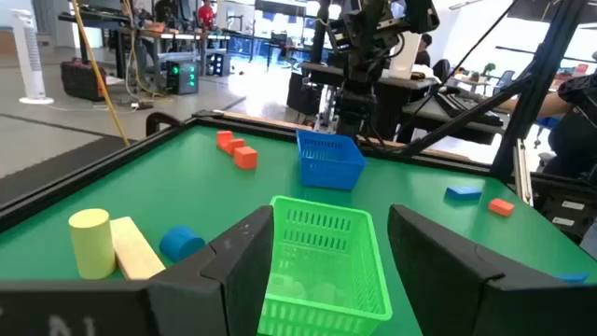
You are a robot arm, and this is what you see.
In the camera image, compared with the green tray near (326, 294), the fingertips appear higher.
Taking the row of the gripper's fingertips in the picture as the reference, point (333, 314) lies below it.
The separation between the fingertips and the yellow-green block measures 9.7 inches.
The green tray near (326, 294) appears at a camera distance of 12.1 inches.
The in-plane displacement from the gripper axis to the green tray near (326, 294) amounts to 0.6 inches right and 6.6 inches down.
